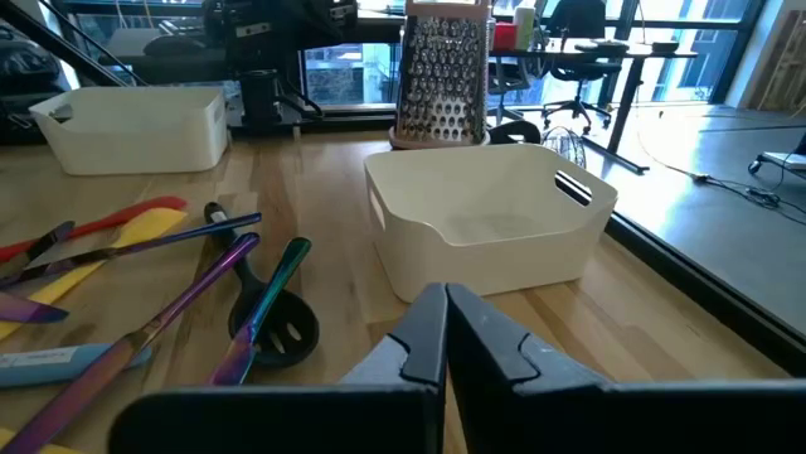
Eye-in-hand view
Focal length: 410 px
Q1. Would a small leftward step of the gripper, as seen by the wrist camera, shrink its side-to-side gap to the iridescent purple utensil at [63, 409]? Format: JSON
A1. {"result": "yes"}

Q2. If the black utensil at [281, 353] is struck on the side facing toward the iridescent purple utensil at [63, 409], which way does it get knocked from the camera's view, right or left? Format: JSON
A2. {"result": "right"}

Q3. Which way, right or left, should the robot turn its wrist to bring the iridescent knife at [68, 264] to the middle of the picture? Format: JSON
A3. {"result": "left"}

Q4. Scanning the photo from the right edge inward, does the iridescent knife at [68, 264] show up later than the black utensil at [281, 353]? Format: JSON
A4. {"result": "yes"}

